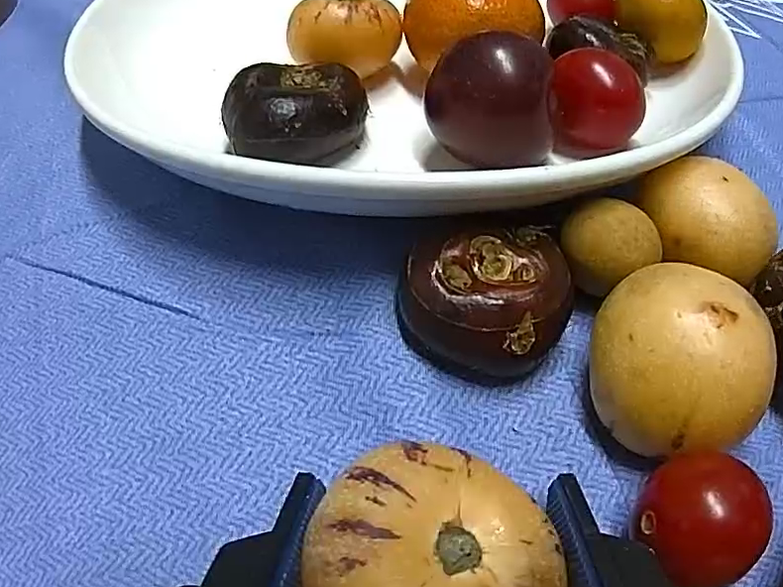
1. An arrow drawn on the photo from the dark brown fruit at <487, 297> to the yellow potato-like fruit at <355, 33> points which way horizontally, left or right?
left
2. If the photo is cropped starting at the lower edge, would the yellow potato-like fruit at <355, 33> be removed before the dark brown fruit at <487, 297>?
no
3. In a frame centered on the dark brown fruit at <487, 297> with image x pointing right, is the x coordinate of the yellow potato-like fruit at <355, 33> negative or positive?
negative
